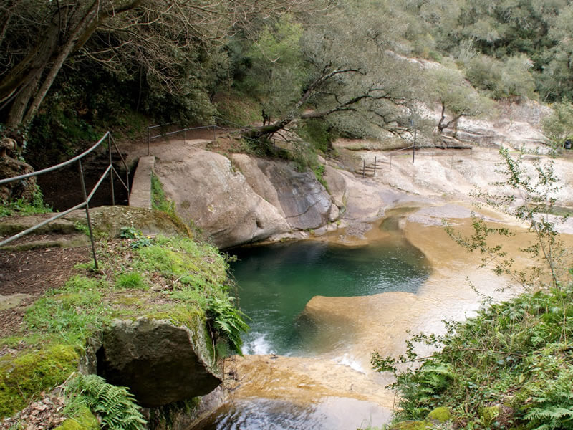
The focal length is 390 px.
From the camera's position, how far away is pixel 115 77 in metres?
14.6

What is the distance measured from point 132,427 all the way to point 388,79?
48.7ft

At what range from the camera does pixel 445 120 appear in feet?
106

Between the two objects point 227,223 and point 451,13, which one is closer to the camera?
point 227,223

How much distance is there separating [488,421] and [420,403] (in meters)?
1.27

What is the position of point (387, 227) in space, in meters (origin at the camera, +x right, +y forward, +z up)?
(4.52, 17.47, -0.56)

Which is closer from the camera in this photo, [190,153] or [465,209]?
[190,153]

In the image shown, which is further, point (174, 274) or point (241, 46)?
point (241, 46)

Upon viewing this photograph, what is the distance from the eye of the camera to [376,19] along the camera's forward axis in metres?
17.4

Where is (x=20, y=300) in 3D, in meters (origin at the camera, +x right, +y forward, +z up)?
(-2.74, 4.01, -0.88)

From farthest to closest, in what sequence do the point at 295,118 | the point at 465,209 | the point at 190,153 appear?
the point at 465,209 → the point at 295,118 → the point at 190,153

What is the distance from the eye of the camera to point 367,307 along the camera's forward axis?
1005 centimetres

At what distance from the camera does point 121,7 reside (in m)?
7.96

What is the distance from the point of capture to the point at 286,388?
6.78 m

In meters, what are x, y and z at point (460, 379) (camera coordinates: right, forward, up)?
(2.00, 4.46, -1.88)

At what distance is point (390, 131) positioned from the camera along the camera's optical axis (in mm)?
17484

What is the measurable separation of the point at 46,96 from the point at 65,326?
11.3m

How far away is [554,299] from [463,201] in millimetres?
17566

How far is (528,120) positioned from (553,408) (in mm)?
36066

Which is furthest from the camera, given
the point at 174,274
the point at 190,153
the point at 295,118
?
the point at 295,118

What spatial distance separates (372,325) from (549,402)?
19.1 ft

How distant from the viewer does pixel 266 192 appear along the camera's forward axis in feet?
51.7

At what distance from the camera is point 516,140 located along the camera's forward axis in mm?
30094
